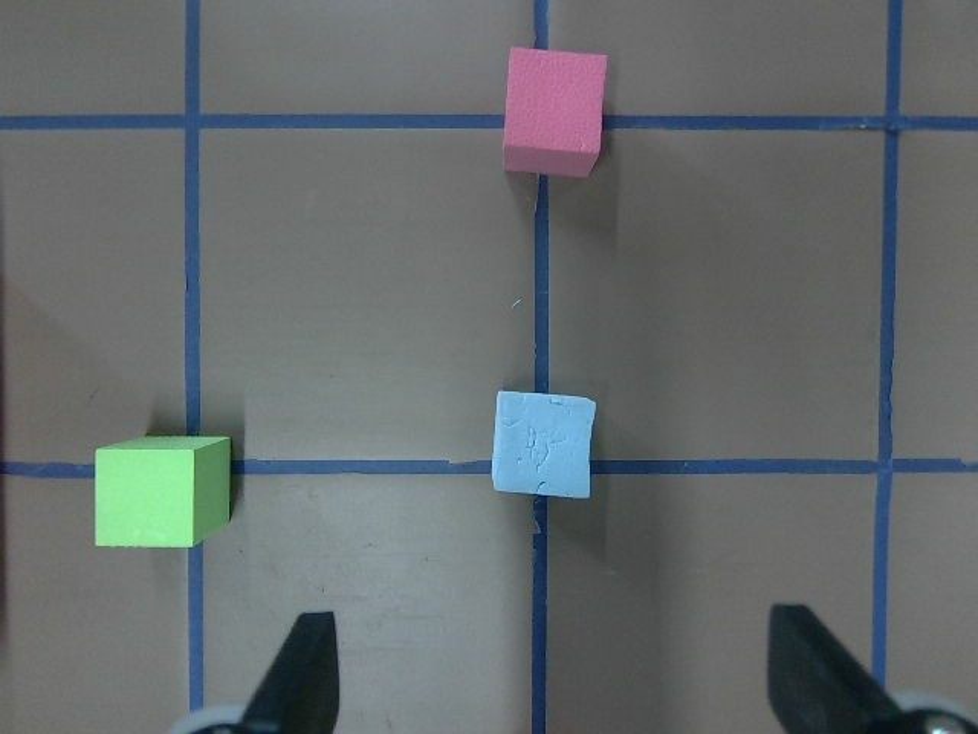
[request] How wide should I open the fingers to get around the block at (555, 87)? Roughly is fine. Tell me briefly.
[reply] Something like 6 centimetres.
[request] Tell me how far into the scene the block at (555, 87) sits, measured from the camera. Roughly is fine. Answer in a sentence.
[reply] It's roughly 43 centimetres from the lens.
